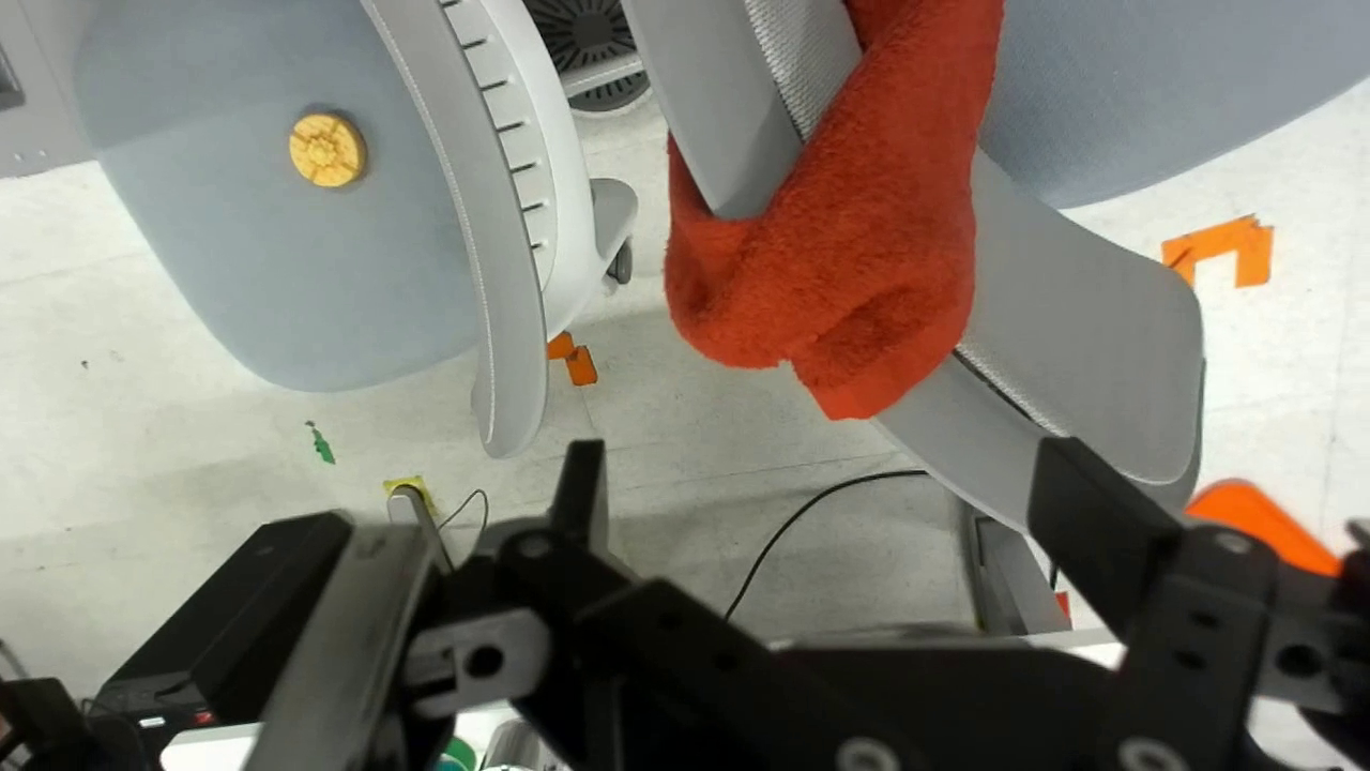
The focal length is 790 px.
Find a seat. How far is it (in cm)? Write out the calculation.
Location: (349, 282)
Edge pixels: (74, 85), (611, 262)
Size in the image = √((611 - 74)² + (262 - 85)²) = 565 px
True size ≈ 58.7 cm
Distance from the camera = focal length · true size / size in the image = 790 · 58.7 / 565 = 82.1 cm
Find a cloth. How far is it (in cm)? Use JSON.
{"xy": [825, 285], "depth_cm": 27.1}
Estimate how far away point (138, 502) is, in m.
1.582
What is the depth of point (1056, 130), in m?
0.659
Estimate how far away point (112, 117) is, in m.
0.823
